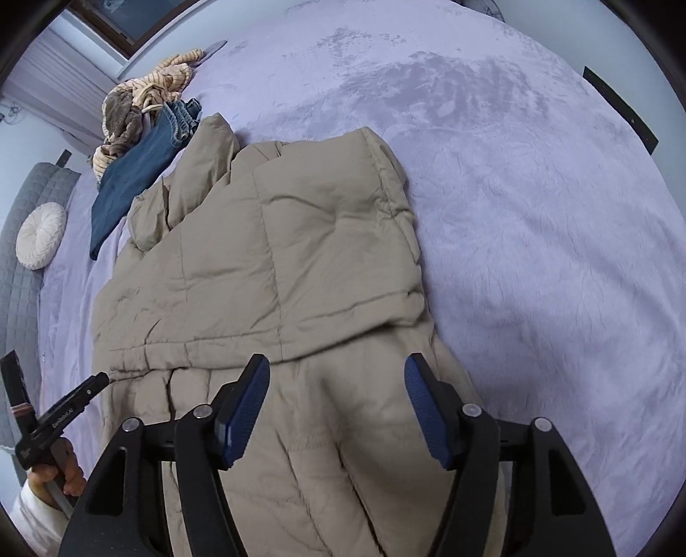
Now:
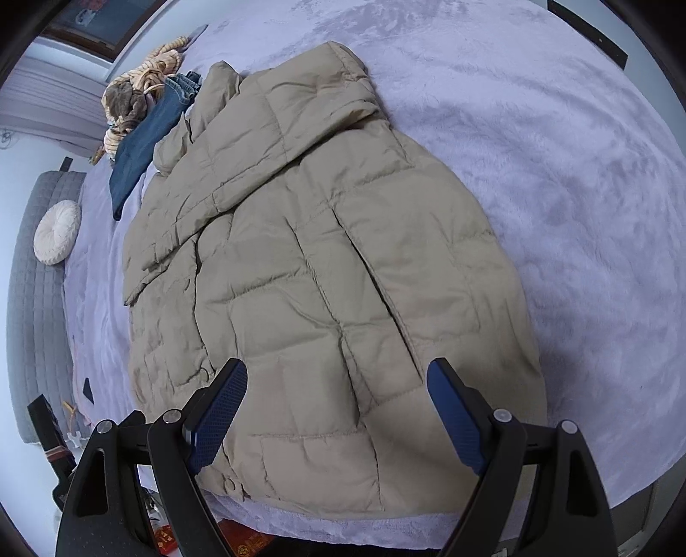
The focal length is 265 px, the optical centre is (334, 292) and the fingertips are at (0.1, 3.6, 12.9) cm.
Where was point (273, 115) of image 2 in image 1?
[269, 254]
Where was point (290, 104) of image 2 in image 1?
[295, 240]
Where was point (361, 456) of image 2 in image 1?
out of view
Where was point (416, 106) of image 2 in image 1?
[471, 292]
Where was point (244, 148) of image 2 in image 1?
[226, 297]
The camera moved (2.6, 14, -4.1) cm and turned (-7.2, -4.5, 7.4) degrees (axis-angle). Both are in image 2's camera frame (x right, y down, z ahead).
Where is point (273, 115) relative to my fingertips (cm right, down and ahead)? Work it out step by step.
Same point in image 1: (269, 254)
Lens distortion: too large to triangulate
Estimated depth ≈ 22.5 cm
Right of the camera ≈ -6.3 cm
Down from the camera ≈ -18.3 cm
Offset = (right, down, depth) - fingertips = (-6.3, -18.3, 22.5) - (0.1, 3.6, 12.9) = (-6.4, -21.9, 9.6) cm
Between the fingers? no
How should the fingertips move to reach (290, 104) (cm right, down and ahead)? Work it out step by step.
Same point in image 1: (295, 240)
Lens distortion: too large to triangulate
Estimated depth ≈ 22.1 cm
Right of the camera ≈ -4.6 cm
Down from the camera ≈ -19.5 cm
Offset = (right, down, depth) - fingertips = (-4.6, -19.5, 22.1) - (0.1, 3.6, 12.9) = (-4.7, -23.1, 9.2) cm
Between the fingers? no
